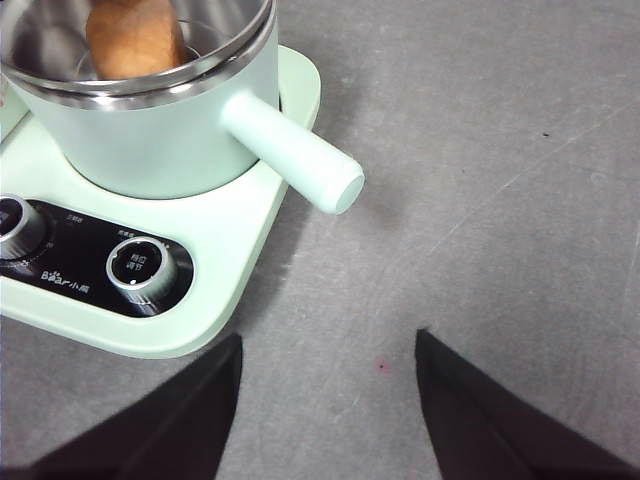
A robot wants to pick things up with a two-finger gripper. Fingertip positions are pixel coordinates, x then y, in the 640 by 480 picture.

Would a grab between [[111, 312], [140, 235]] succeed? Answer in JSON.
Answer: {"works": true}

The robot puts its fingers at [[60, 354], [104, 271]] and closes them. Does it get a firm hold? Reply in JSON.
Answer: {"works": false, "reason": "finger_hits_object"}

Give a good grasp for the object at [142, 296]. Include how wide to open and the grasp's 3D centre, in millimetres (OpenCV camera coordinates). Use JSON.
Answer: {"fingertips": [[96, 272], [195, 274]], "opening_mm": 55, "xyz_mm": [-105, 20, 261]}

